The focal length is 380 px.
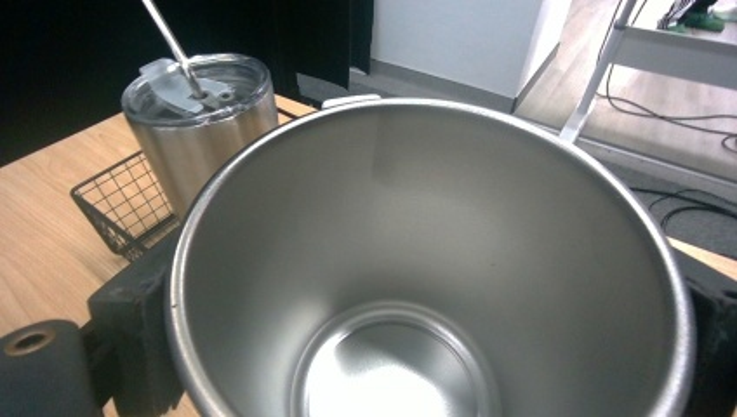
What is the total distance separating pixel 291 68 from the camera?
5.184ft

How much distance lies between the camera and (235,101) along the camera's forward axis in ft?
0.708

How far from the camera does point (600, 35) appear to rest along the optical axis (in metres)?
2.442

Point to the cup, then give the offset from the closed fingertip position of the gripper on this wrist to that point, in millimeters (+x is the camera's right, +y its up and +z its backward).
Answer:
[435, 261], offset (11, -9, 4)

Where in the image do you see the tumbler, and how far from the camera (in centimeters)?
[195, 122], 20.5 centimeters

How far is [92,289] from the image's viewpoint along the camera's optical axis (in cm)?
31.7

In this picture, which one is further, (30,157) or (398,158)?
(30,157)

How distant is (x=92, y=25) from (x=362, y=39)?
47.68 inches

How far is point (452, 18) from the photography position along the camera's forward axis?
5.408ft

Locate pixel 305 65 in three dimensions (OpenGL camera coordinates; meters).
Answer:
(-0.256, 0.582, -1.536)

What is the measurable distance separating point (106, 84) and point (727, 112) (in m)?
2.486

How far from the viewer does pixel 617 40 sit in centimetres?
145.9

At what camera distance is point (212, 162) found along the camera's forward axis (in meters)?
0.218

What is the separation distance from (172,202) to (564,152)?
23.7 cm

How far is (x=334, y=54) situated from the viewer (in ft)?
4.715

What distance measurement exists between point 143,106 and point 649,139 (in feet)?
6.404

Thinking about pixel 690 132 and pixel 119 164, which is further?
pixel 690 132

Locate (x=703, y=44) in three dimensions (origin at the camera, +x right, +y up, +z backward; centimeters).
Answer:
(120.4, 58.8, -135.0)
